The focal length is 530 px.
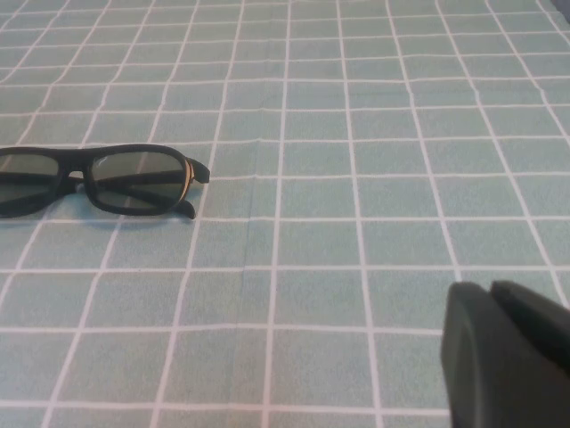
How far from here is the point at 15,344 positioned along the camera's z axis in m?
0.268

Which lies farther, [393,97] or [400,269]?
[393,97]

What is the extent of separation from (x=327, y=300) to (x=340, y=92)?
21.2 cm

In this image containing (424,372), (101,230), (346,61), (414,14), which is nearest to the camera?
(424,372)

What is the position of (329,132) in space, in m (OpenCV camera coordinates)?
(0.038, -0.064, 0.391)

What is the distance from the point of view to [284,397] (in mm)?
241

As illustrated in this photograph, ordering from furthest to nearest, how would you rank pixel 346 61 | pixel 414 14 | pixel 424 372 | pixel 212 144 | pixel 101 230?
pixel 414 14 → pixel 346 61 → pixel 212 144 → pixel 101 230 → pixel 424 372

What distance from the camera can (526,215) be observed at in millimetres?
319

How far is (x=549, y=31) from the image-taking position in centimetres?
49.2

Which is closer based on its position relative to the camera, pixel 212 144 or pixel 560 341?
pixel 560 341

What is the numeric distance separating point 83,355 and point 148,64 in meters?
0.303

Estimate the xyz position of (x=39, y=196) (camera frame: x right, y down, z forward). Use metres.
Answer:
(-0.148, -0.015, 0.336)

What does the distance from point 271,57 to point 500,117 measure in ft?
0.667

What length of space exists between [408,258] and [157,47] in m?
0.335

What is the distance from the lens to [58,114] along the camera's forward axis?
0.427 meters

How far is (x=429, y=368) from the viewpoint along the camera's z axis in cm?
24.8

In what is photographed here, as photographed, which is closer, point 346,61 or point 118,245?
point 118,245

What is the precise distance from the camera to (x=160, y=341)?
0.870 feet

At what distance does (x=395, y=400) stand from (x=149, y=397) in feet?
0.361

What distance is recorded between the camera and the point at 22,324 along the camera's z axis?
0.277 metres

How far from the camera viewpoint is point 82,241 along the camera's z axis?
1.048 feet

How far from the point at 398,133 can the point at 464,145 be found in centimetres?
4.6

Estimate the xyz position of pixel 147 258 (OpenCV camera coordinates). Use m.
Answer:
(-0.074, 0.022, 0.307)
